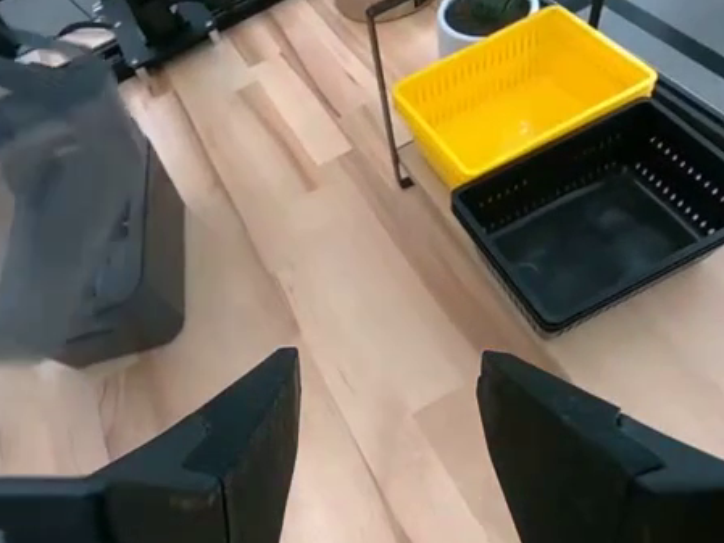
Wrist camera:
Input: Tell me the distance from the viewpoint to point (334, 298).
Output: Roughly 0.458 meters
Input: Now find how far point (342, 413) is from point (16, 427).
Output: Roughly 0.290 meters
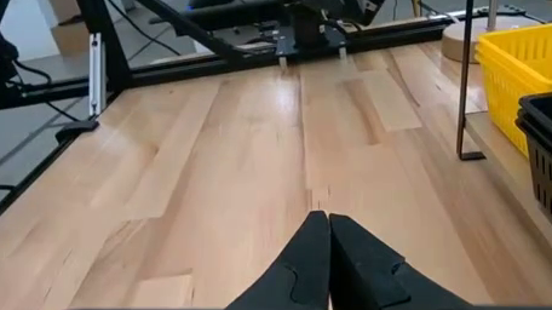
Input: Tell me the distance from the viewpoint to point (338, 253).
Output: Roughly 0.083 meters
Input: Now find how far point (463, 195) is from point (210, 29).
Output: Roughly 0.890 meters
